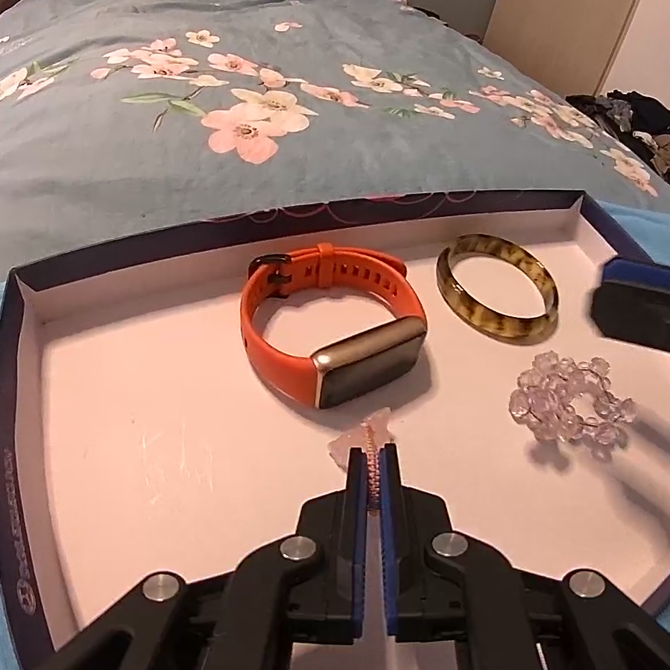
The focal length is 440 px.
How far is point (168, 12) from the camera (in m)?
0.681
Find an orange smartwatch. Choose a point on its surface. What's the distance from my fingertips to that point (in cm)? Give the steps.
Where the fingertips would meet: pixel (368, 461), depth ≈ 13.1 cm
Orange smartwatch: pixel (365, 361), depth ≈ 13.7 cm
Ahead = object depth − fingertip depth = 13.7 − 13.1 = 0.6 cm
Right of the fingertips ≈ -0.1 cm
Down from the fingertips ≈ -3.0 cm
Total distance = √(ahead² + right² + down²) = √(0.6² + (-0.1)² + (-3.0)²) = 3.1 cm
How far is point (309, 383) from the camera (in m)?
0.134
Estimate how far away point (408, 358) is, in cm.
15.3
